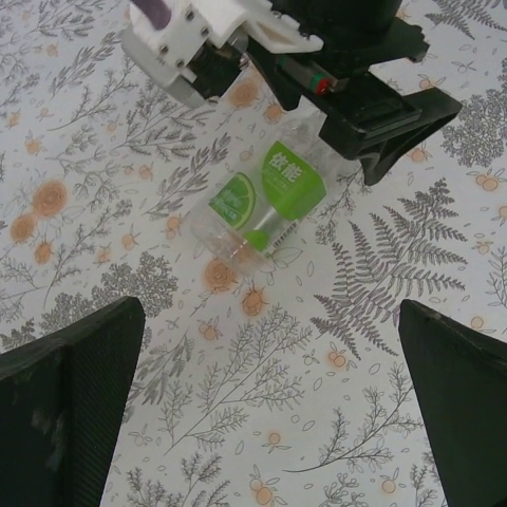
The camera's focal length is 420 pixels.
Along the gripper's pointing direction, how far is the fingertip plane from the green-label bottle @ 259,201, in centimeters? 14.5 cm
